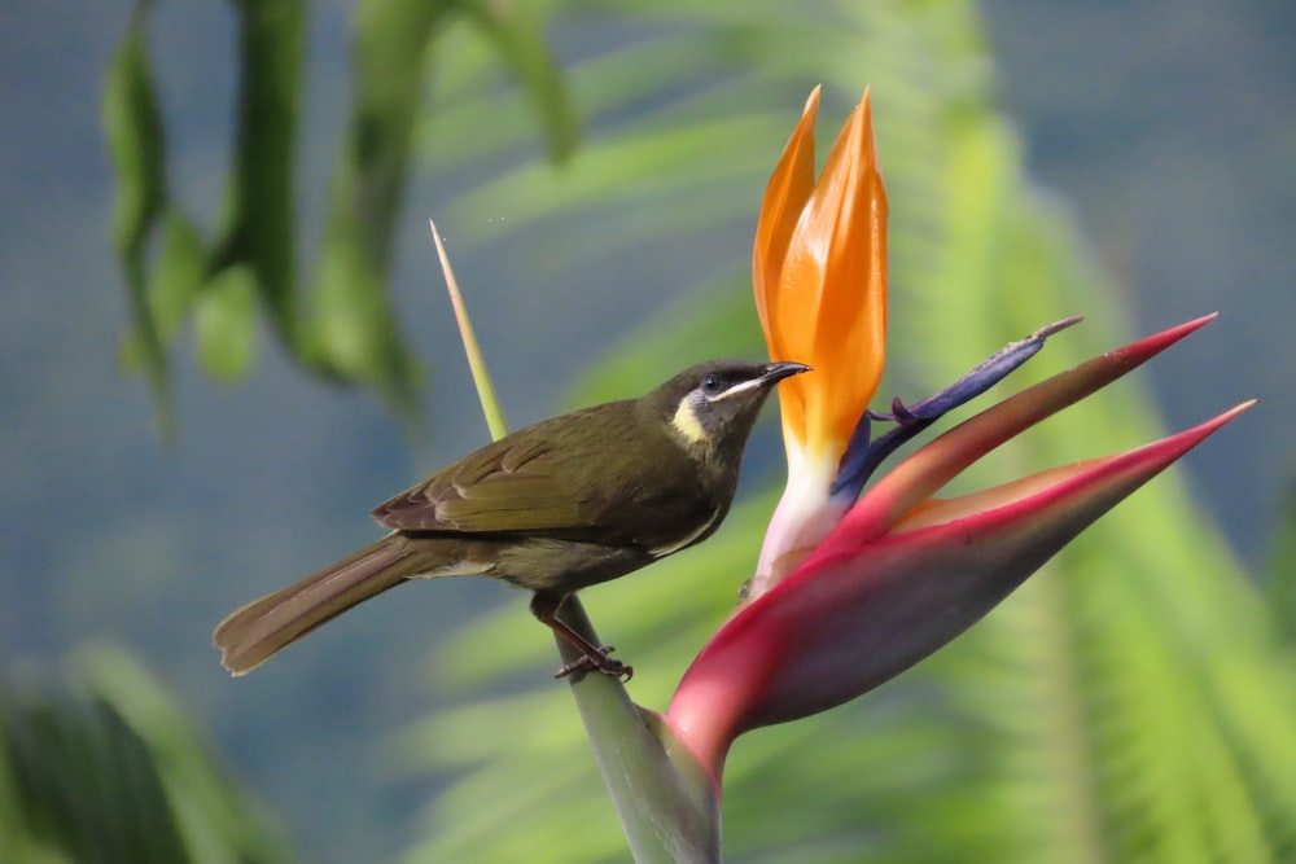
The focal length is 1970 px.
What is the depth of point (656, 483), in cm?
57.9
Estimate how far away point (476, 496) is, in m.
0.577
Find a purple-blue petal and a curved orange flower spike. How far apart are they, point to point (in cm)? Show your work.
Purple-blue petal: pixel (928, 411), depth ≈ 56.7 cm
Curved orange flower spike: pixel (821, 316), depth ≈ 54.6 cm
Difference in the image plane ≈ 4.2 cm
Depth difference = 56.7 − 54.6 = 2.1 cm
Straight-line distance = √(difference in the image plane² + depth difference²) = √(4.2² + 2.1²) = 4.7 cm
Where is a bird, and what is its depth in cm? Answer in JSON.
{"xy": [544, 511], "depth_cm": 57.9}
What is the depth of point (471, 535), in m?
0.580
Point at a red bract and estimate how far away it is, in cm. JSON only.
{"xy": [911, 565], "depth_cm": 55.2}
